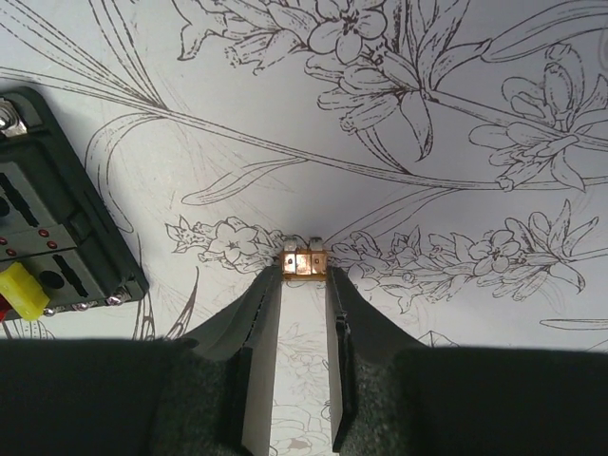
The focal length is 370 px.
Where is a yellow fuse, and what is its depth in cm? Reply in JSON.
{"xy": [22, 290], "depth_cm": 12.1}
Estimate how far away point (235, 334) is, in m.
0.08
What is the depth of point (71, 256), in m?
0.12
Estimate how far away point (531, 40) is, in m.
0.10
